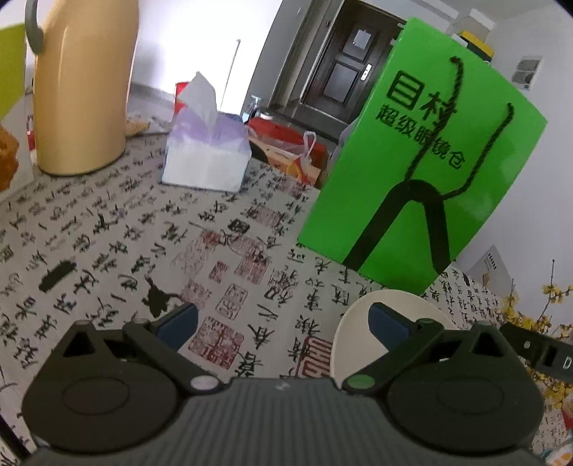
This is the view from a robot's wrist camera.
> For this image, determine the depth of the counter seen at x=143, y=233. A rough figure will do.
25 cm
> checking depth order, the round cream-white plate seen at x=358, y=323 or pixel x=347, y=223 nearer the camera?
The round cream-white plate seen at x=358, y=323
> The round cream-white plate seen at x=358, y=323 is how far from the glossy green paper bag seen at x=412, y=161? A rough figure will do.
17 cm
